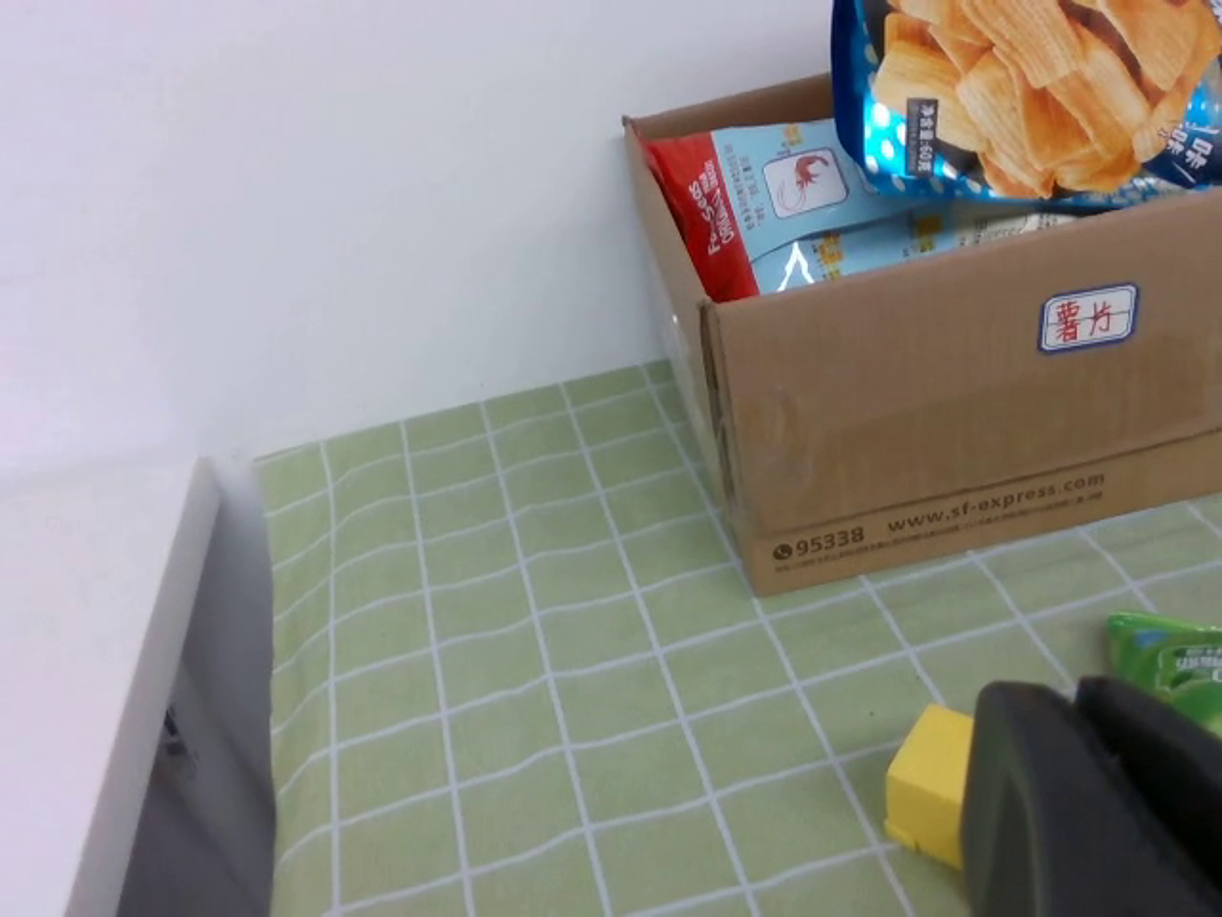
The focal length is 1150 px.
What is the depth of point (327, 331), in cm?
66.8
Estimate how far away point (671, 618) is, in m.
0.53
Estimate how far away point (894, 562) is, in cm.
52.9
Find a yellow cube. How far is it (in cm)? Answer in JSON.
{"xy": [930, 784], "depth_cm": 39.4}
